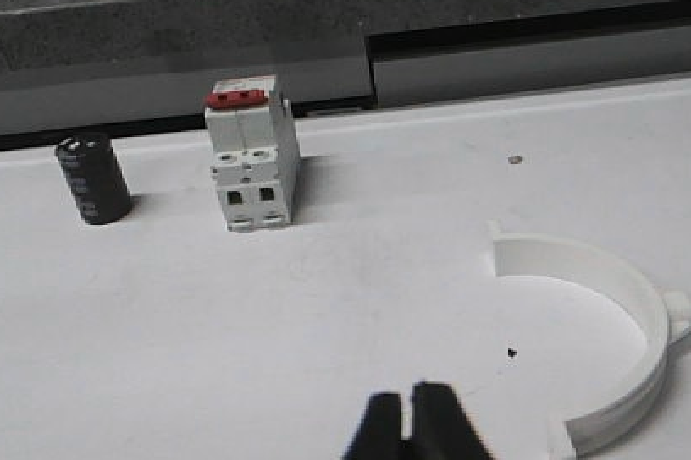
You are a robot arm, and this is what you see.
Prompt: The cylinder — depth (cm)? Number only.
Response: 46.2

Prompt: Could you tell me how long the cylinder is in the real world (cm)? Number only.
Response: 5.3

